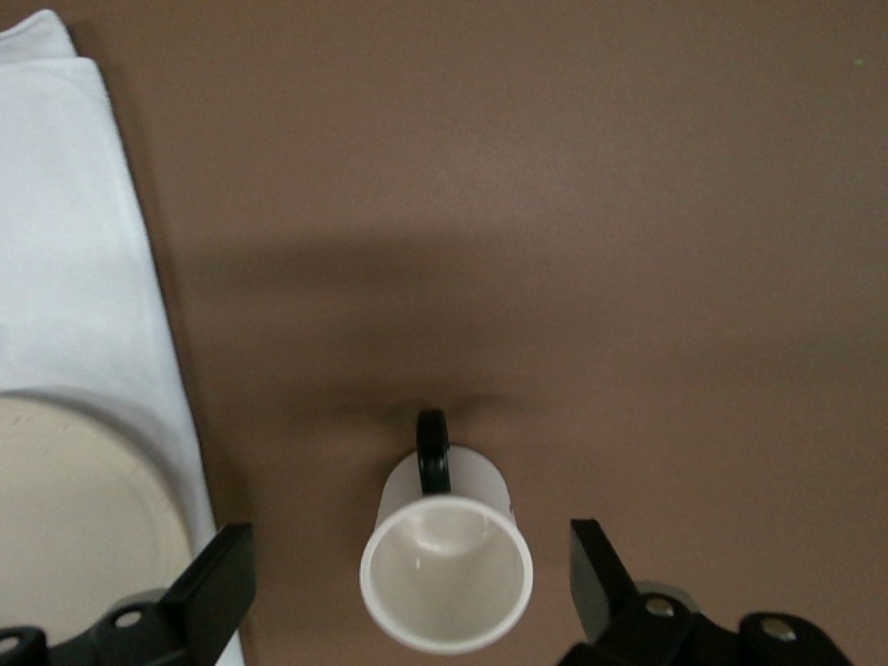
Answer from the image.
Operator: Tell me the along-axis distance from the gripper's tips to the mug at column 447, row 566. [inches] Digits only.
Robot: 8
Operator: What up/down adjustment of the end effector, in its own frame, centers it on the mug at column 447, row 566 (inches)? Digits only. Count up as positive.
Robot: -5
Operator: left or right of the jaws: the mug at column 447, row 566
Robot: right
